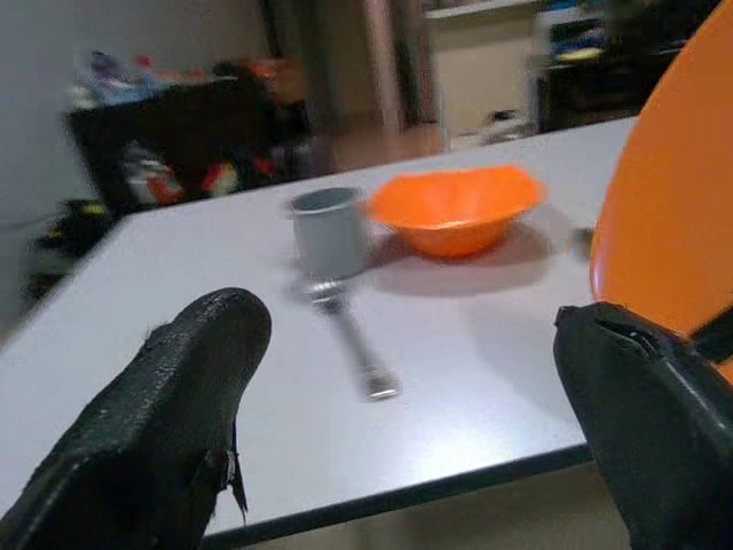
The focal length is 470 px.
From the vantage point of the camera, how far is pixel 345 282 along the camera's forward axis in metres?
0.489

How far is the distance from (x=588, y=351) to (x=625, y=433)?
0.053ft

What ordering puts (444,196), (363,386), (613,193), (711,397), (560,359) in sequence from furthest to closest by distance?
(444,196) > (363,386) > (613,193) > (560,359) > (711,397)

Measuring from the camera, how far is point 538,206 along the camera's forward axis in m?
0.575

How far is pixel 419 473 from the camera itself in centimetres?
26.8

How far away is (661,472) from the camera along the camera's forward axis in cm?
6.7

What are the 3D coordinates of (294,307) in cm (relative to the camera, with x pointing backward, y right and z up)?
(-45.9, -7.2, -3.0)

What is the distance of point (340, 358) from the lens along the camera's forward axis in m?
0.375

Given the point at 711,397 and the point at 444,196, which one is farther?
the point at 444,196

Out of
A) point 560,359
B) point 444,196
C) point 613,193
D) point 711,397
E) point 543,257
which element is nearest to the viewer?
point 711,397

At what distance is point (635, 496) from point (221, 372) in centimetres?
6.9

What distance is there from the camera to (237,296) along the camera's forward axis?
3.54 inches

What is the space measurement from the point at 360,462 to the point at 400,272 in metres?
0.239

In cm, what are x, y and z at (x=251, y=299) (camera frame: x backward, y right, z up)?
(-9.5, -2.4, -0.5)

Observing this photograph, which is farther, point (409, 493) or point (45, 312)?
point (45, 312)

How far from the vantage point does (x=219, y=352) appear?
0.078 metres

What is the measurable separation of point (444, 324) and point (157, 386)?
0.345 metres

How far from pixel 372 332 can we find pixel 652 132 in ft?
0.811

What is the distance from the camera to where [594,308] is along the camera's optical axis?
0.090 metres

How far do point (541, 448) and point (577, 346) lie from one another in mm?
206

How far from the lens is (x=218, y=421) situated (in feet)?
0.250

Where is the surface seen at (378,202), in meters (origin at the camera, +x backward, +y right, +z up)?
(-0.538, 0.011, 0.085)

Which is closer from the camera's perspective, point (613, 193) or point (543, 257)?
point (613, 193)
